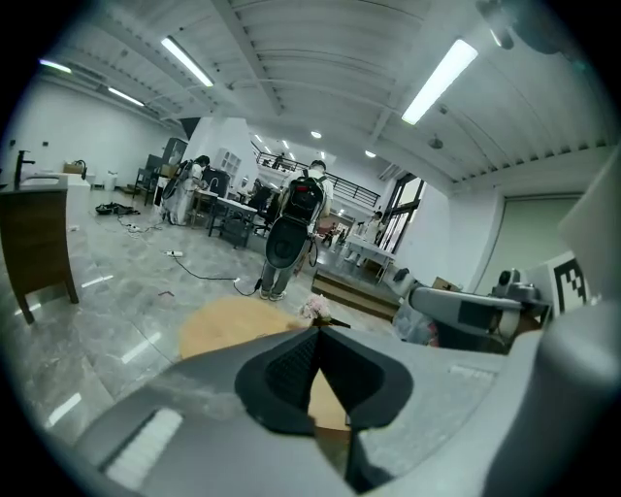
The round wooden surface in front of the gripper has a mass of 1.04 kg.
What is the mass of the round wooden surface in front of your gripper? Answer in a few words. 1.04 kg
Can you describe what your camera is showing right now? A fisheye view past dark gripper jaws shows a bright, white-walled workspace with a shiny tiled floor, a round wooden surface just ahead, and several people standing near tables in the background.
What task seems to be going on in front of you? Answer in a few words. Possibly picking up a small pinkish object
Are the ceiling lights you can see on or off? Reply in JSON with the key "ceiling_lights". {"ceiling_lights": "on"}
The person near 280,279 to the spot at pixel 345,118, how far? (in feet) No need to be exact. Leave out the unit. 9
